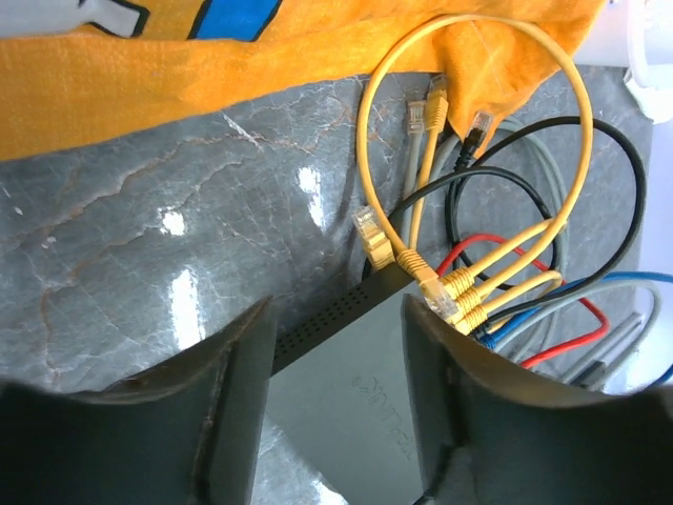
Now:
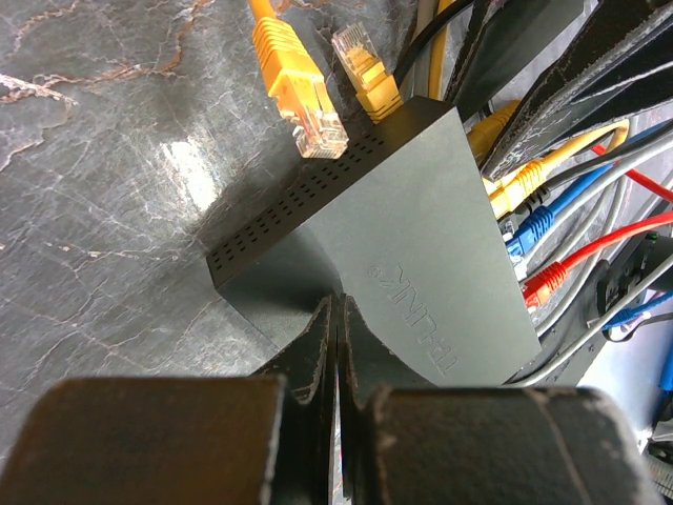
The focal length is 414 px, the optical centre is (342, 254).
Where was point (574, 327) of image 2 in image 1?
hidden
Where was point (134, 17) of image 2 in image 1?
[302, 120]
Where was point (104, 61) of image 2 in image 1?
[282, 135]
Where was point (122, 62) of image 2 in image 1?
[289, 138]
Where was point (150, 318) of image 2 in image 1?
[246, 288]
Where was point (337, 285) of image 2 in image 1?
moved
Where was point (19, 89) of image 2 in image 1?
[242, 135]
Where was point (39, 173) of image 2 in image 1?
[232, 178]
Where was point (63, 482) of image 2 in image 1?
on the gripper
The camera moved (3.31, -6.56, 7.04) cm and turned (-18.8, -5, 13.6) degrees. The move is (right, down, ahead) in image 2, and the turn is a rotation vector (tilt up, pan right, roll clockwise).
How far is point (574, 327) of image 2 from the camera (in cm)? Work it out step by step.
In image 1: hidden, so can't triangulate
Estimated depth ≈ 40.8 cm
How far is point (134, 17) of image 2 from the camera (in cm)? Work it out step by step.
In image 1: (302, 120)
Lens distortion: small
Corrected for the turn = (302, 120) rotated by (18.8, 5, -13.6) degrees = (281, -39)
Shift in x = 281 - 134 = 147 px
Pixels from centre = 281 - 342 = -61 px
Depth = (focal length * move right - pixels from centre * move ahead) / shift = (414 * 3.31 - (-61) * 7.04) / 147 = (1370.34 - (-429.44)) / 147 = 1799.78 / 147 = 12.2 cm
